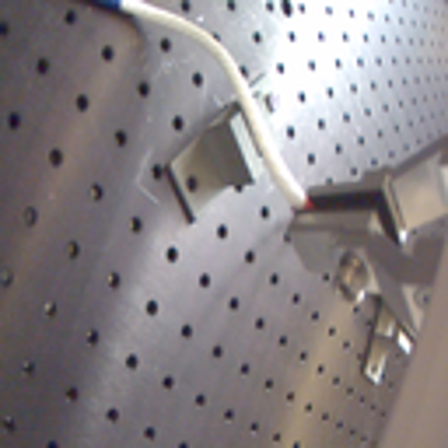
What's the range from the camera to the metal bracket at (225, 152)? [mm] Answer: around 203 millimeters
